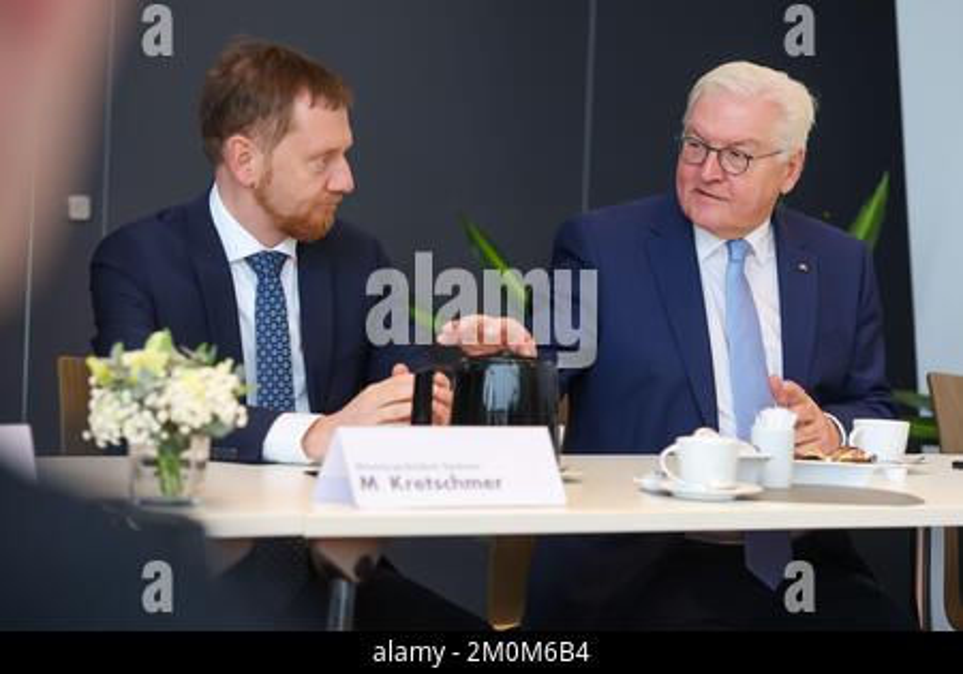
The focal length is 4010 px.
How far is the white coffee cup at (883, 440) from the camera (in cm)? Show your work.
Edge pixels: (849, 440), (908, 440)
Real span ≈ 6.0 cm
Span in the image = 908 − 849 = 59 px
Distance from the camera = focal length × real span / span in the image = 4010 × 6.0 / 59 = 407.8 cm
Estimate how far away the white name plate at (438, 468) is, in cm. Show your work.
Edge pixels: (318, 470), (560, 470)
Real span ≈ 21.8 cm
Span in the image = 560 − 318 = 242 px
Distance from the camera = focal length × real span / span in the image = 4010 × 21.8 / 242 = 361.2 cm
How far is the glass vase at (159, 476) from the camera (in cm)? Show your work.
Edge pixels: (129, 459), (209, 459)
Real span ≈ 7.2 cm
Span in the image = 209 − 129 = 80 px
Distance from the camera = focal length × real span / span in the image = 4010 × 7.2 / 80 = 360.9 cm
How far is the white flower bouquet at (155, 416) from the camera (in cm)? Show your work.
Edge pixels: (165, 329), (165, 502)
Real span ≈ 15.4 cm
Span in the image = 502 − 329 = 173 px
Distance from the camera = focal length × real span / span in the image = 4010 × 15.4 / 173 = 357.0 cm
